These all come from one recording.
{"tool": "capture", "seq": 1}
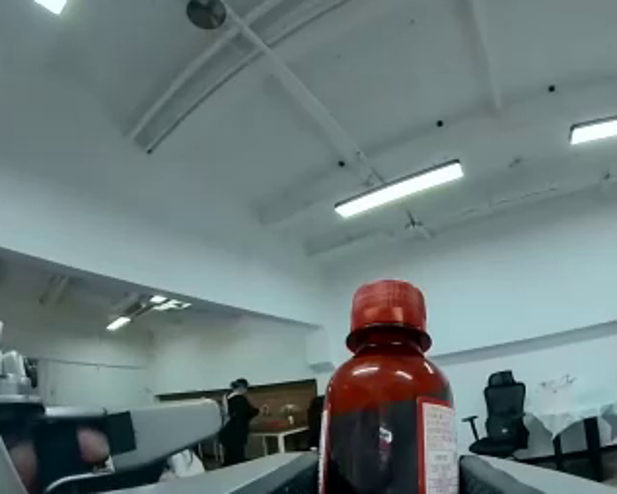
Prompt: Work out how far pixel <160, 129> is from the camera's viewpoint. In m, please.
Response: It's about 2.9 m away.

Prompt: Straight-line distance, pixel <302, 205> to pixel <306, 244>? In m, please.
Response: Approximately 1.0 m.

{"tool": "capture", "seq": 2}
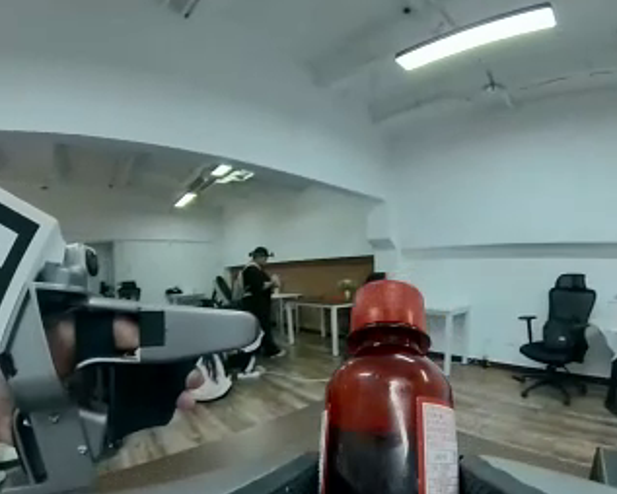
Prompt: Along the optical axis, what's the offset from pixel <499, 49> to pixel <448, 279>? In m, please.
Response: The gap is 1.1 m.

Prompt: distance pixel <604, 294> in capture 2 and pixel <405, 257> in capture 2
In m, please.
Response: Estimated: 2.6 m.

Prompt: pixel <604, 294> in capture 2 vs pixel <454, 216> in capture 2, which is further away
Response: Probably pixel <454, 216> in capture 2.

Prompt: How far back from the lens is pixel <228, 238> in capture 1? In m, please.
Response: Its depth is about 3.5 m.

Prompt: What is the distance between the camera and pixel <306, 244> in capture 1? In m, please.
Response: Its depth is about 4.7 m.

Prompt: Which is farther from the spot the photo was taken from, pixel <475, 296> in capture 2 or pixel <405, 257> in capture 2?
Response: The more distant is pixel <405, 257> in capture 2.

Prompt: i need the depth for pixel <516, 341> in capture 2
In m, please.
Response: About 2.7 m from the camera.

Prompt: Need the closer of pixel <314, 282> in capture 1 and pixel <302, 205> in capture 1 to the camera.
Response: Pixel <302, 205> in capture 1 is nearer.

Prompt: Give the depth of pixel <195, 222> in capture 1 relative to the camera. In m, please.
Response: I'd estimate 3.2 m.

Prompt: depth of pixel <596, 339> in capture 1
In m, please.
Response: Around 2.2 m.

